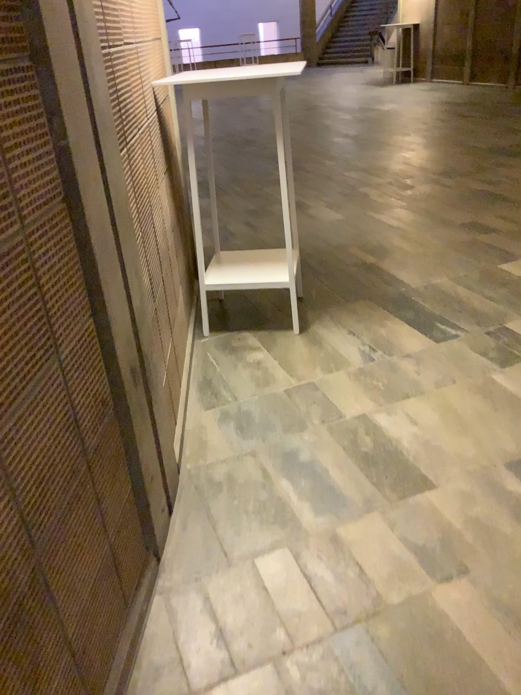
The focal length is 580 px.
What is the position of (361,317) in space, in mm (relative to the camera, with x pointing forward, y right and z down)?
(2961, 523, -115)

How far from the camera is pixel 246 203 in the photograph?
189 inches

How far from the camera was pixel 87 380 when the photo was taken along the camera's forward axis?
1.24m

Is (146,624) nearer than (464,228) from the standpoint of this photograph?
Yes

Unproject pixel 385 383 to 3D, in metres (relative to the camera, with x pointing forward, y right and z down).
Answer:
(2.41, 0.53, 0.18)

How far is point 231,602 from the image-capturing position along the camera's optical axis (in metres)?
1.54

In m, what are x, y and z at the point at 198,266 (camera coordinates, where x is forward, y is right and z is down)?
(2.77, -0.30, -0.36)

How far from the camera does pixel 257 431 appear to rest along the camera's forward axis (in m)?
2.19

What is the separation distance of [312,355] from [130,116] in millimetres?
1312

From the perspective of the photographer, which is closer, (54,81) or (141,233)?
(54,81)

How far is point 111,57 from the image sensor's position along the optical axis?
5.38 ft

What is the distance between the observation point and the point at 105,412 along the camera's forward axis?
1.34 metres

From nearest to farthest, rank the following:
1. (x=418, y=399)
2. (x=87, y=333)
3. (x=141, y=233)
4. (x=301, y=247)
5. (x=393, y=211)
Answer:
1. (x=87, y=333)
2. (x=141, y=233)
3. (x=418, y=399)
4. (x=301, y=247)
5. (x=393, y=211)

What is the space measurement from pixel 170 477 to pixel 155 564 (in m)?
0.39

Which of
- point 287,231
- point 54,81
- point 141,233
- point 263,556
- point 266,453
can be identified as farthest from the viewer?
point 287,231

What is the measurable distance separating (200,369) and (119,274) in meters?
1.19

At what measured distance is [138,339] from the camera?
63.0 inches

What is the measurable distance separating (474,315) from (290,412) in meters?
1.20

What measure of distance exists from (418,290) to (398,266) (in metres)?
0.38

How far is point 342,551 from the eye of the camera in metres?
1.67

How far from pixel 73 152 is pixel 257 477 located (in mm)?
1221

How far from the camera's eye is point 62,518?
1.10 metres
